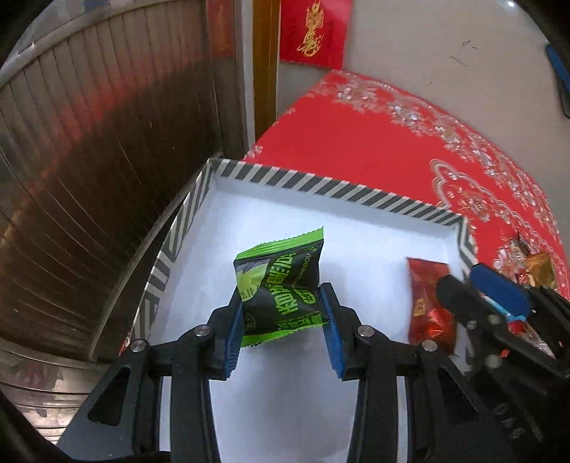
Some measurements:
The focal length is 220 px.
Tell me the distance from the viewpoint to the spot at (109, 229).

Approx. 11.0 in

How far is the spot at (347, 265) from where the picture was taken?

Approx. 6.0 in

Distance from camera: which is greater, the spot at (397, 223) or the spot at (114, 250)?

The spot at (114, 250)

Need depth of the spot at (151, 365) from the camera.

Approx. 2.4 in

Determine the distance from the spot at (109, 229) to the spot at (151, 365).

Approx. 12.8 in

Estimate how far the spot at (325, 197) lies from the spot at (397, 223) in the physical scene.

Approx. 2.6 in

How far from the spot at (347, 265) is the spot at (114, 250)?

Approx. 14.6 in

